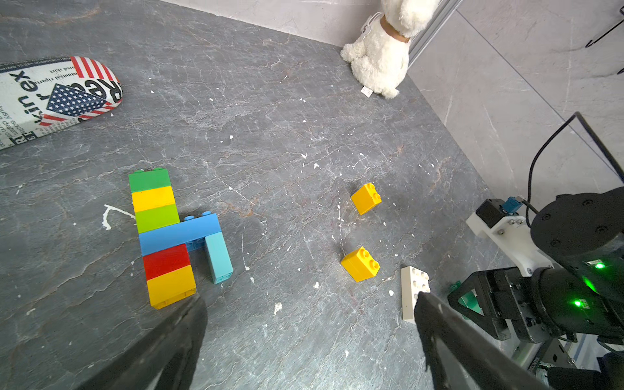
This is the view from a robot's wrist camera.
Looking through the camera, the light blue leg at (x=218, y=259) is about twenty centimetres away.
The range from the camera to the lego build at (x=179, y=236) is twenty centimetres.
The estimated distance from point (x=140, y=274) to the lego build at (x=179, y=236) is five centimetres.
The vector from point (x=214, y=275) to point (x=322, y=303) has a length of thirteen centimetres.
